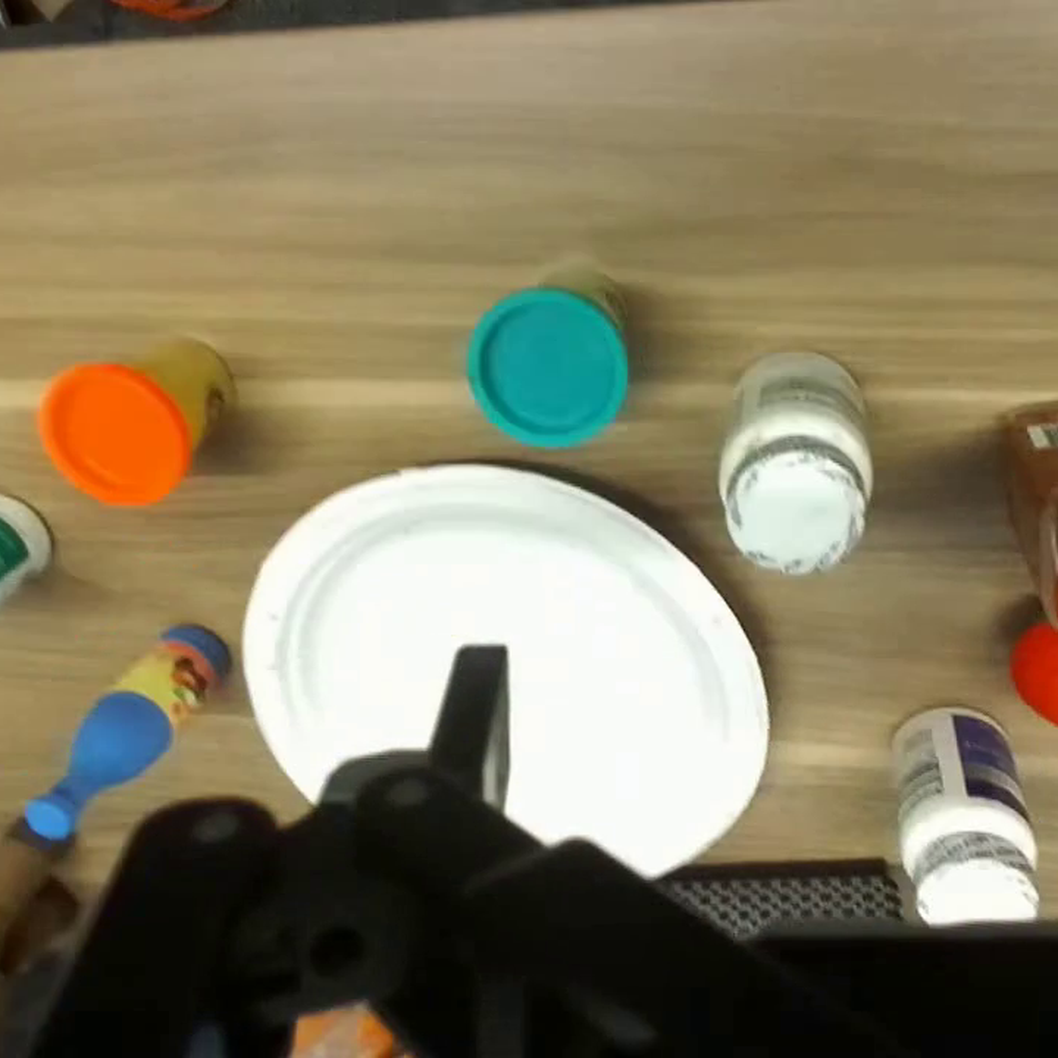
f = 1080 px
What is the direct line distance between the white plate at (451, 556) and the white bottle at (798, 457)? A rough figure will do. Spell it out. One hundred seventy-five millimetres.
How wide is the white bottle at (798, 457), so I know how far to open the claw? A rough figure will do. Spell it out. Forty-three millimetres.
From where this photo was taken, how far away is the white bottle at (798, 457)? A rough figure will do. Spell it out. Two hundred ninety-nine millimetres.
